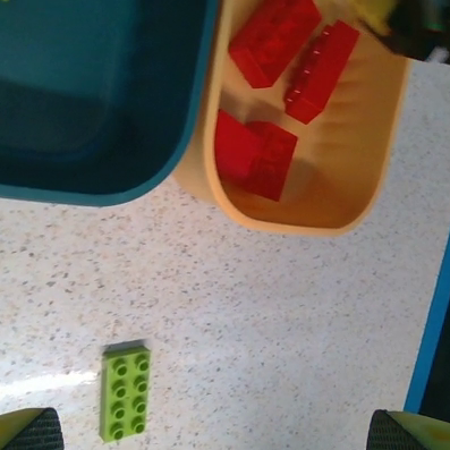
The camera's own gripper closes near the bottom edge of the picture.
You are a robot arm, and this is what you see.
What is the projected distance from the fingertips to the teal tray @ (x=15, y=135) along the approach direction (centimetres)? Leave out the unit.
16.3
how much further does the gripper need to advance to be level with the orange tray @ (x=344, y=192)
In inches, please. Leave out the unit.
10.1
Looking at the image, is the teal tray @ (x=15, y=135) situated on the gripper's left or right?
left
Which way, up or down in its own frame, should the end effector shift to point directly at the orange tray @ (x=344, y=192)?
down
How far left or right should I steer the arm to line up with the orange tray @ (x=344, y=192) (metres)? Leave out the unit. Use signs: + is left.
-0.096
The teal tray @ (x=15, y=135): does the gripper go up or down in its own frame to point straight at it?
up
